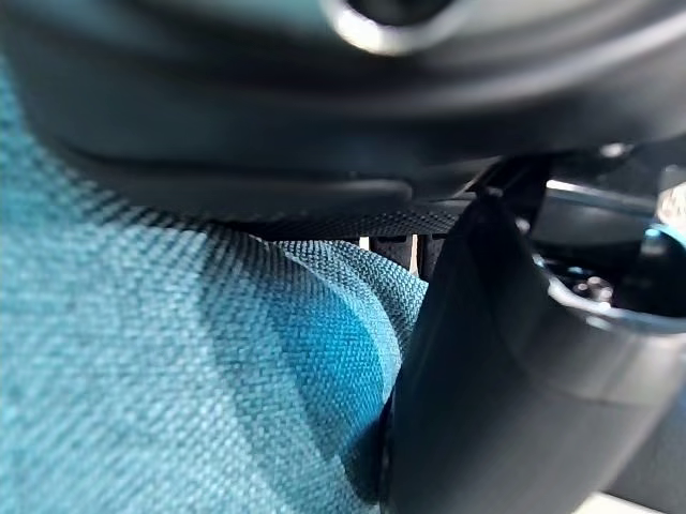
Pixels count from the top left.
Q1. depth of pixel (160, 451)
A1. Roughly 61 mm

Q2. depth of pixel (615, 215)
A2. Roughly 63 mm

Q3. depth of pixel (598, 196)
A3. Roughly 63 mm

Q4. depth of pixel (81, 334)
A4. Roughly 60 mm

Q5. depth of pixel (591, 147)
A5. Roughly 61 mm

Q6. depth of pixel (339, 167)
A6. Roughly 64 mm

